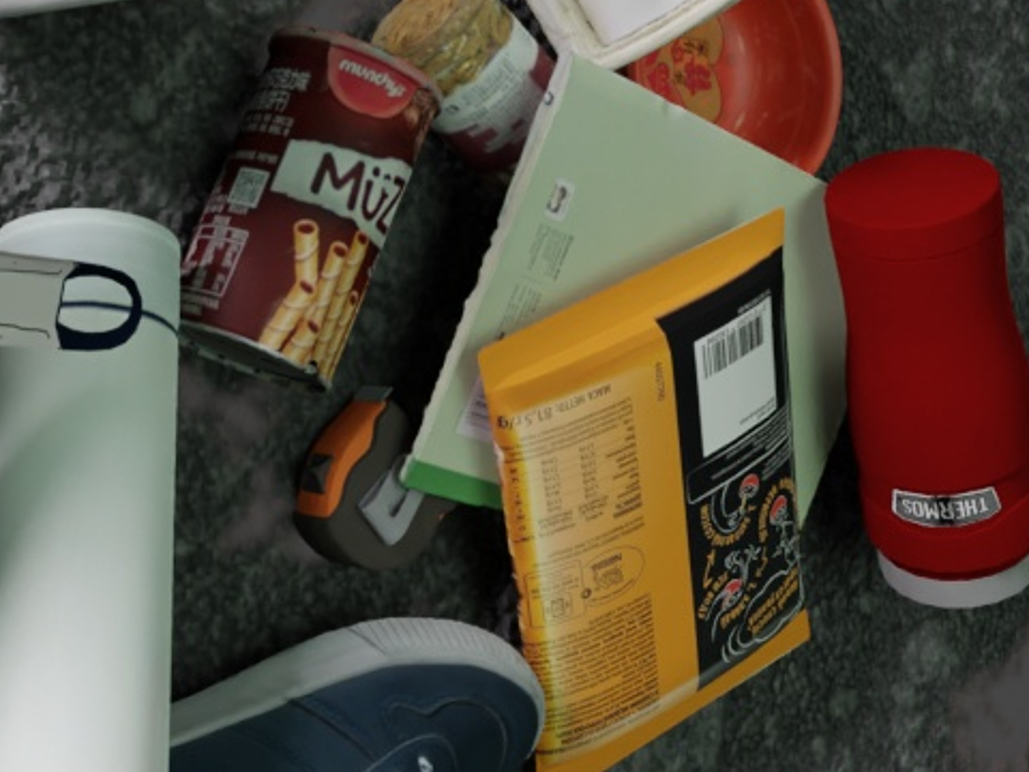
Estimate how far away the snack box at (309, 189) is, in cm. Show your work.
Edge pixels: (362, 41), (235, 364)
Actual size ≈ 13.0 cm
Apparent size = √((362 − 235)² + (364 − 41)²) = 347 px
Focal length ≈ 1970 px
Distance from the camera = focal length × actual size / apparent size = 1970 × 13.0 / 347 = 73.8 cm
